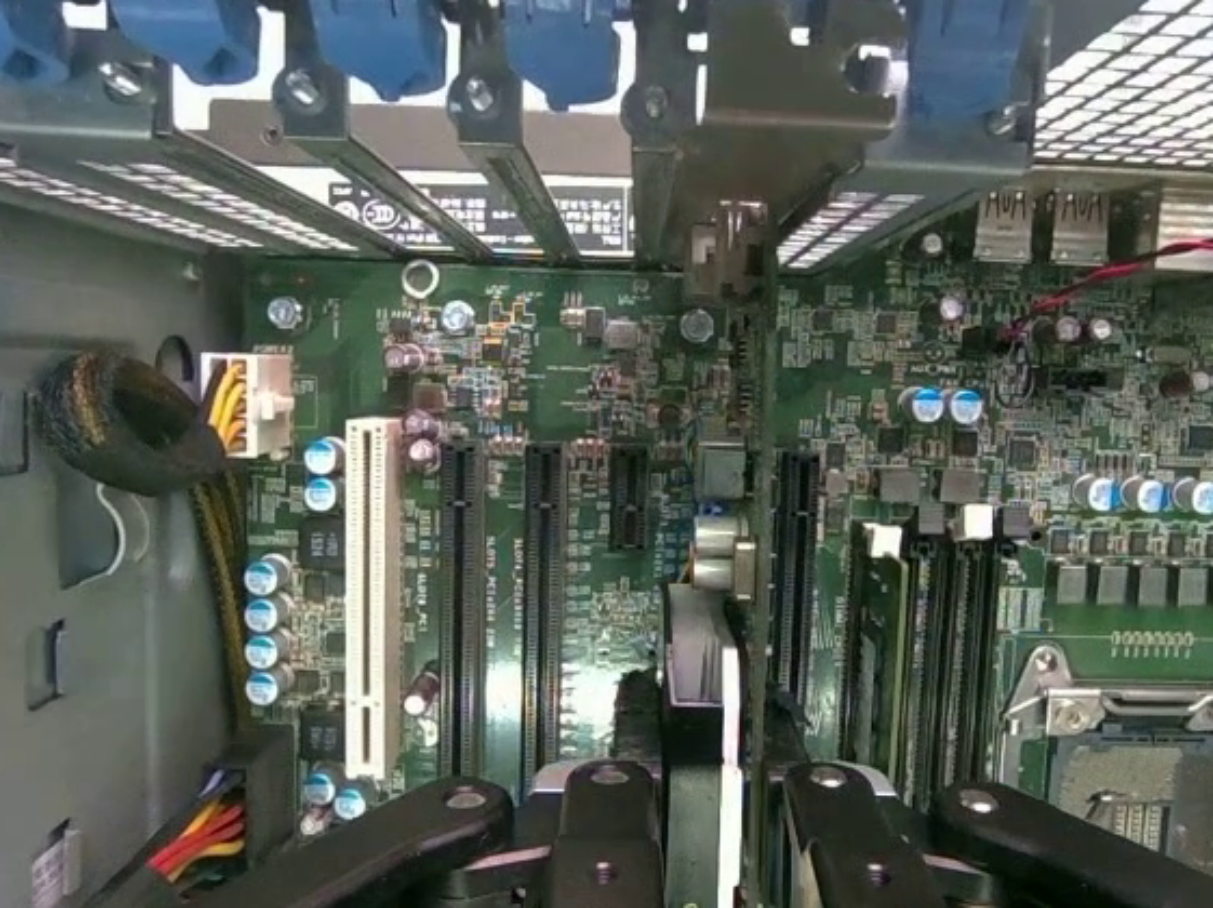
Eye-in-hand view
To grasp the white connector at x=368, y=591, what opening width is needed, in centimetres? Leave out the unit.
1.3
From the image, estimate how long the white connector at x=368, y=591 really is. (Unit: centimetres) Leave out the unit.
8.6
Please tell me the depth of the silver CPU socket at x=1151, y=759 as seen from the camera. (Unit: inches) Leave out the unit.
8.6
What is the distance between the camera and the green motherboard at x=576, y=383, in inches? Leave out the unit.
8.2
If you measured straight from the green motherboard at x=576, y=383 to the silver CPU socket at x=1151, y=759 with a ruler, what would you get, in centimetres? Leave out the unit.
17.7
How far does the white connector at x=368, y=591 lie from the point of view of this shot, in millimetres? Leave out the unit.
201
